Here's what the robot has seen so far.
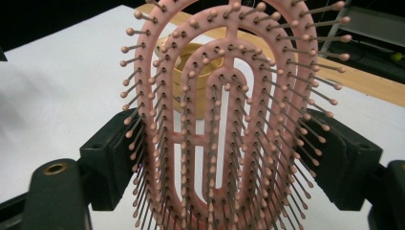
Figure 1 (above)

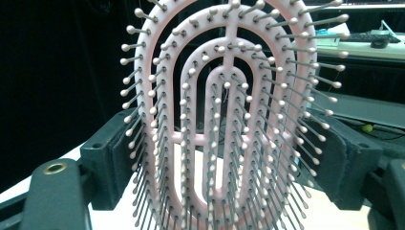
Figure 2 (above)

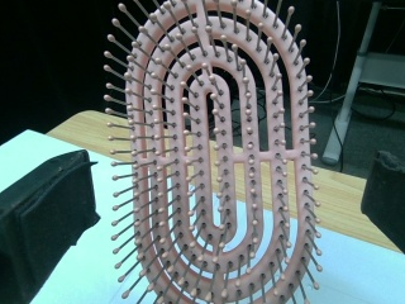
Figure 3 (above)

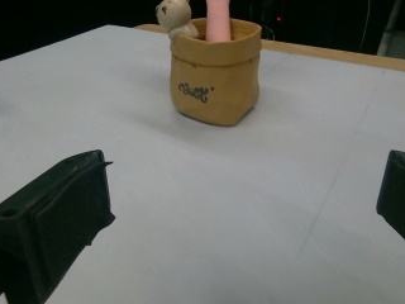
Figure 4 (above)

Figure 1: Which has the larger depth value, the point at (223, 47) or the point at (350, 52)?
the point at (350, 52)
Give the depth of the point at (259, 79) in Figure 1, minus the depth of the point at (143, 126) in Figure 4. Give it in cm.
-18.5 cm
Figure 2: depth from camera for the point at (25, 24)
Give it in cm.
84.6 cm
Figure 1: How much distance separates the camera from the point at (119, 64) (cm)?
38.0 cm
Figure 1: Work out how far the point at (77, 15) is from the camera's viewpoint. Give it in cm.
112.0 cm
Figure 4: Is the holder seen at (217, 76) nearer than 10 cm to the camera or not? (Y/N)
N
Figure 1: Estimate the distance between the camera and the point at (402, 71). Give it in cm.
150.9 cm
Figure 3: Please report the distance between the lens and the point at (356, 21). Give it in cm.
123.4 cm
